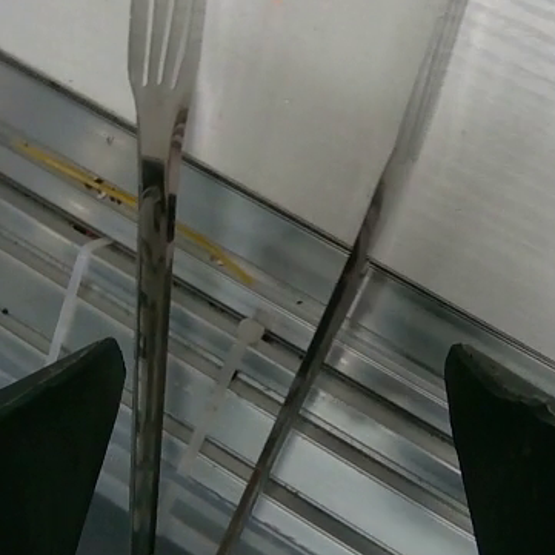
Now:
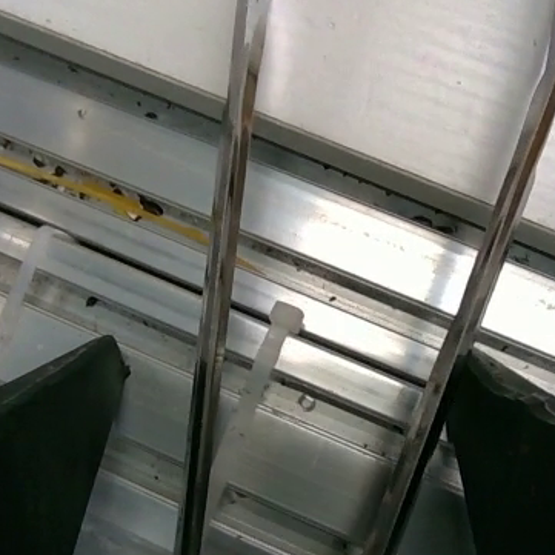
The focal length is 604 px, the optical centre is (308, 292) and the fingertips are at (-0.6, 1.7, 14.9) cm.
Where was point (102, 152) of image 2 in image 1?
[125, 174]
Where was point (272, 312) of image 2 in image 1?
[246, 315]
